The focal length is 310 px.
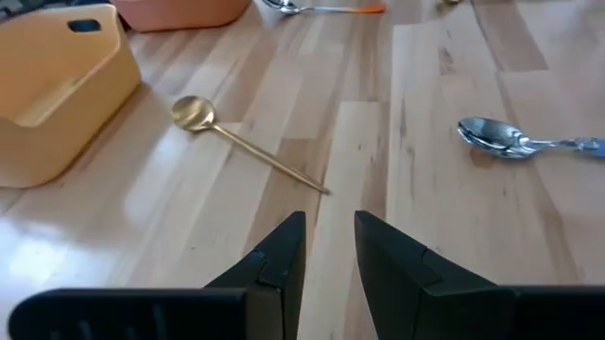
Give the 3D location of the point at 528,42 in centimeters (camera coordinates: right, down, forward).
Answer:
(21.8, -12.7, 29.4)

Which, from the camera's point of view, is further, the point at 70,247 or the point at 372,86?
the point at 372,86

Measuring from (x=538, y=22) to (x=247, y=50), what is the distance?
32.1 centimetres

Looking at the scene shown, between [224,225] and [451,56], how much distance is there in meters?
0.27

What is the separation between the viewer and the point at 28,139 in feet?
0.80

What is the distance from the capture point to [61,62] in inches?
15.02

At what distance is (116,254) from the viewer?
0.21 metres

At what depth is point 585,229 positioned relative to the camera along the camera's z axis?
0.564 ft

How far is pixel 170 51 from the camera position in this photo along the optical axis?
1.349 feet

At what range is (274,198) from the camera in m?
0.22

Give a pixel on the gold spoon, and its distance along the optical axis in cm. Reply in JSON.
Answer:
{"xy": [248, 148], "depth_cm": 26.1}

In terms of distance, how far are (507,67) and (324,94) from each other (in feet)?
0.55

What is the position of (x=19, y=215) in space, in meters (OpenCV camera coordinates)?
(-0.237, 0.035, 0.252)

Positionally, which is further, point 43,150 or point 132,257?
point 43,150

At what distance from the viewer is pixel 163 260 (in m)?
0.20

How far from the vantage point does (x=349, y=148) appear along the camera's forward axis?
0.24 m

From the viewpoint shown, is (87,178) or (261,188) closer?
(261,188)

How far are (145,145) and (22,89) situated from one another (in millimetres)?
201
